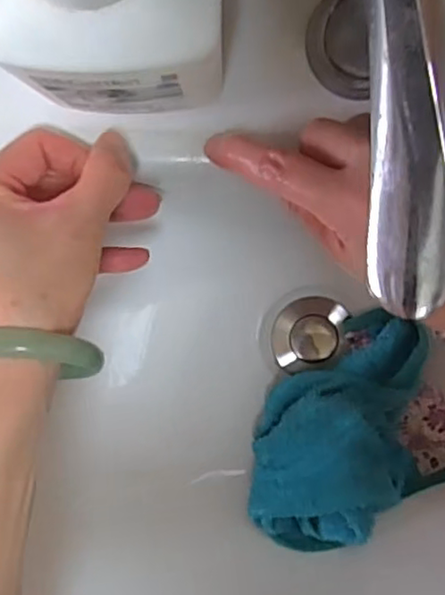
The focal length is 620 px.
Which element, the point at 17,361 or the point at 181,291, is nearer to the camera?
the point at 17,361

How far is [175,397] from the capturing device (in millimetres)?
427

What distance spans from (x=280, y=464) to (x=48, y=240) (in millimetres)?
205

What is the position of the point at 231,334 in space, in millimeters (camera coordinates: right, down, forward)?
(7, 26, 435)

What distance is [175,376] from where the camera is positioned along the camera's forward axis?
42.9cm

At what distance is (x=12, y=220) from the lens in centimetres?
26.8

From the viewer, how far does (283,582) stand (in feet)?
1.287

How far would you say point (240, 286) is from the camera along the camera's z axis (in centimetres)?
43.5

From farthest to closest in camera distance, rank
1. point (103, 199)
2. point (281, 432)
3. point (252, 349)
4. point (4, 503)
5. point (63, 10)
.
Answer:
point (252, 349)
point (281, 432)
point (103, 199)
point (4, 503)
point (63, 10)

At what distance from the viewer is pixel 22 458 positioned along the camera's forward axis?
26.1 cm

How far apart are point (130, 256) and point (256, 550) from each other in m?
0.210

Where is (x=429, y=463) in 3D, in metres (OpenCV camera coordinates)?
(0.141, 0.112, 0.418)

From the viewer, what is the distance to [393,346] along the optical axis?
1.338 ft

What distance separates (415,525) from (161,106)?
307 millimetres

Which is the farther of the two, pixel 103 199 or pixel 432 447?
pixel 432 447

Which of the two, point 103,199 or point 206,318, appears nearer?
point 103,199

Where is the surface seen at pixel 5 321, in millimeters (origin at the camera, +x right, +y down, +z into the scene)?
(-90, 10, 258)

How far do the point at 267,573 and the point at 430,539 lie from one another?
0.358 ft

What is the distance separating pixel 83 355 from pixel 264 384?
191mm

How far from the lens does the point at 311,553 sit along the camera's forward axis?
0.399m

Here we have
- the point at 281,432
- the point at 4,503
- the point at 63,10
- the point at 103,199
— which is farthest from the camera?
the point at 281,432

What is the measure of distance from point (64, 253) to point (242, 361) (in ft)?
0.635

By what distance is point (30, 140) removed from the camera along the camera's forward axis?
290 mm
